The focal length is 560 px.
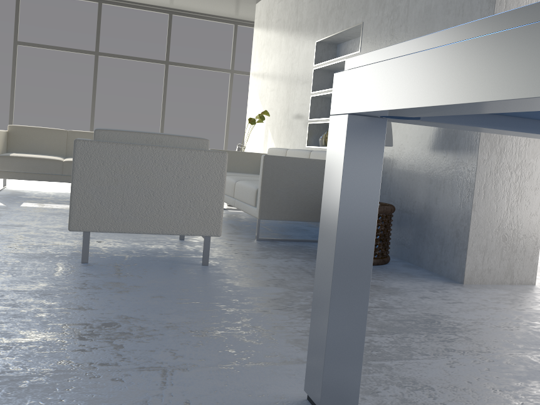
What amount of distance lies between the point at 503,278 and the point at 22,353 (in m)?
2.49

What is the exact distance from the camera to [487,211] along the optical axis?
2989 millimetres

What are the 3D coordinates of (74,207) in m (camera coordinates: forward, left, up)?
(2.63, 0.93, -0.02)

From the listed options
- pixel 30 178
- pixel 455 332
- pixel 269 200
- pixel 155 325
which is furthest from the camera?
pixel 30 178

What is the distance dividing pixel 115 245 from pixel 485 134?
2.13 metres

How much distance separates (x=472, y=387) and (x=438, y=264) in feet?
5.46

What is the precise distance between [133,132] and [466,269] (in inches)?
74.0

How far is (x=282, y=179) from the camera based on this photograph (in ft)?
12.4

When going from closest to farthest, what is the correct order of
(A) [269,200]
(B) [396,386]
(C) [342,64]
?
1. (B) [396,386]
2. (A) [269,200]
3. (C) [342,64]

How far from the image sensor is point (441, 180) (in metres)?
3.22

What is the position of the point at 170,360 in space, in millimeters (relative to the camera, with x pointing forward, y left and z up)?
(1593, 284, -448)

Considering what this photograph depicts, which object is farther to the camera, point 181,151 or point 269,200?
point 269,200

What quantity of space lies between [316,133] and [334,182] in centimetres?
397

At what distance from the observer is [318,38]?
16.7ft

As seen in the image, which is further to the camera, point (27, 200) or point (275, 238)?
point (27, 200)

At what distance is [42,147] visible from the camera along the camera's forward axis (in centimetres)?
569

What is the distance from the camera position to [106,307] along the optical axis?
203cm

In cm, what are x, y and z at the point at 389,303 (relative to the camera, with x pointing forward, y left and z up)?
(246, -52, -44)

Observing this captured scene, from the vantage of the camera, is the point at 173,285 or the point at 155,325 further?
the point at 173,285

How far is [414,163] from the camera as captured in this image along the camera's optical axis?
11.5ft

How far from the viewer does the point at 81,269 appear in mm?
2553

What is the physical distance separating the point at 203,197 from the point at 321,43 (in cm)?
287

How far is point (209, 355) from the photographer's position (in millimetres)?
1658
